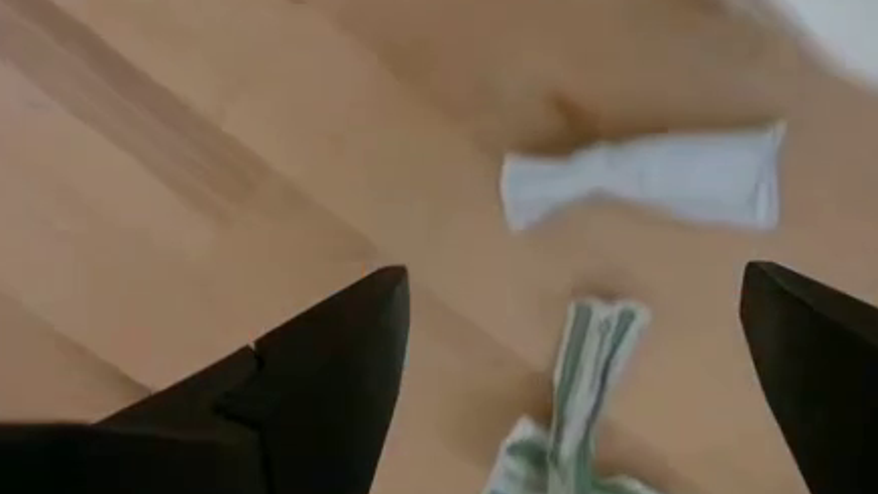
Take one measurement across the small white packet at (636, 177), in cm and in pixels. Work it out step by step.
Actual size: about 8.5 cm
Endpoints: (501, 177), (778, 177)
Apparent size = 778 - 501 = 277 px
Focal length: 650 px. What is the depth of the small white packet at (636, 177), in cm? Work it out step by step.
Distance from the camera = focal length * actual size / apparent size = 650 * 8.5 / 277 = 19.9 cm
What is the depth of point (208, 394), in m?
0.06
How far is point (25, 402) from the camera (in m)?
0.22
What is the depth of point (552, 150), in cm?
19.6
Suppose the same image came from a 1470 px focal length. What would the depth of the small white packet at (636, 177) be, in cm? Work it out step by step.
Distance from the camera = focal length * actual size / apparent size = 1470 * 8.5 / 277 = 45.1 cm
